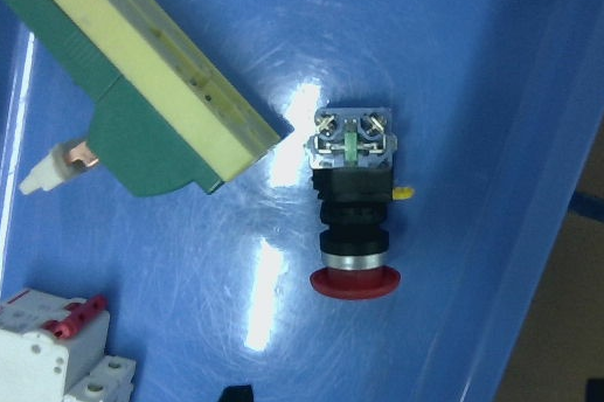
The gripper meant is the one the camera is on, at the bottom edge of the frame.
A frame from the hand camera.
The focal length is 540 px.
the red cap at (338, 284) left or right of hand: left
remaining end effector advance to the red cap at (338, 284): 2.5 inches
